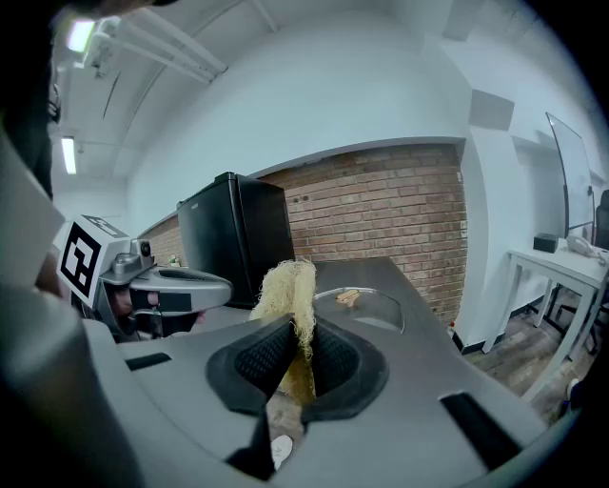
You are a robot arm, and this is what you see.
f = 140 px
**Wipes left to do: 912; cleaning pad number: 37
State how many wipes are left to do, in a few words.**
912 wipes

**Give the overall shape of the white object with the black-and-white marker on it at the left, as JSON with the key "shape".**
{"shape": "cube"}

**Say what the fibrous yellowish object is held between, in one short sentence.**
It is held between the two black gripper fingers.

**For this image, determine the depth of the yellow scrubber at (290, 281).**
119 millimeters

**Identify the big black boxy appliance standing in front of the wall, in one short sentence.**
It is a small refrigerator.

